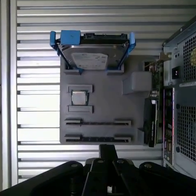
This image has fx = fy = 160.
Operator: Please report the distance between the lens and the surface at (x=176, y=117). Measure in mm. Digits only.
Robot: 308
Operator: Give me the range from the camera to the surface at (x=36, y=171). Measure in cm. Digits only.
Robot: 37.0
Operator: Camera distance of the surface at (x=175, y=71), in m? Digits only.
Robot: 0.340
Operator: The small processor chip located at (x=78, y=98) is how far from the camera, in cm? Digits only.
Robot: 35.8
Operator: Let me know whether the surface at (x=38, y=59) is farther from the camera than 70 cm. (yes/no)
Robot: no
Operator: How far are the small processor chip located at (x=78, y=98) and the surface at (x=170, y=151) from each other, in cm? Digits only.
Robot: 22.1
